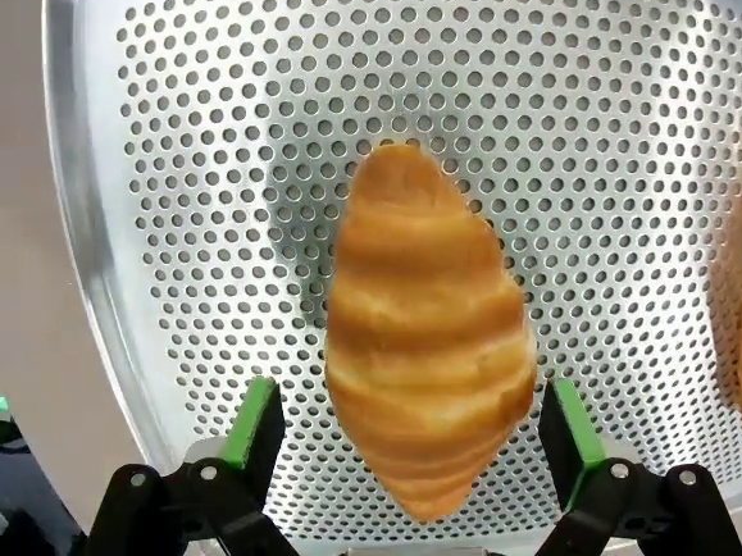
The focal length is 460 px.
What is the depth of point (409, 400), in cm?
12.3
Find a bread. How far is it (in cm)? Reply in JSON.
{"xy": [431, 358], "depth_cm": 12.2}
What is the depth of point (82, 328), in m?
0.168
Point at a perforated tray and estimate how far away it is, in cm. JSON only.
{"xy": [613, 94], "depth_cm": 13.8}
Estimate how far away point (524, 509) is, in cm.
20.8
